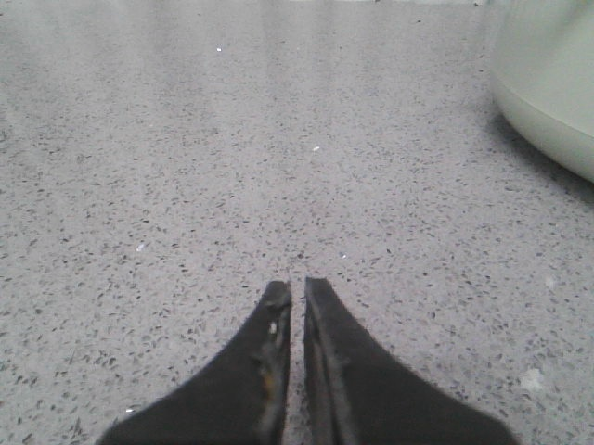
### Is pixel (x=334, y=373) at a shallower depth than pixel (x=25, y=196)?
Yes.

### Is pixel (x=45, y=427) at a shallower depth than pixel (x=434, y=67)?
Yes.

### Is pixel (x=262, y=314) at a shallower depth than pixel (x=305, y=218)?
Yes.

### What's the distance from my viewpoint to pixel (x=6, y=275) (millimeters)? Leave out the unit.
184

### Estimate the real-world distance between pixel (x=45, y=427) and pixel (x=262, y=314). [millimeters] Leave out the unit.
85

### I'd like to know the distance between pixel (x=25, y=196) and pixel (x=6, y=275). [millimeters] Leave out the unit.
59

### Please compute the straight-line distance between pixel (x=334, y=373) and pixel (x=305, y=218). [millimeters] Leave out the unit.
147

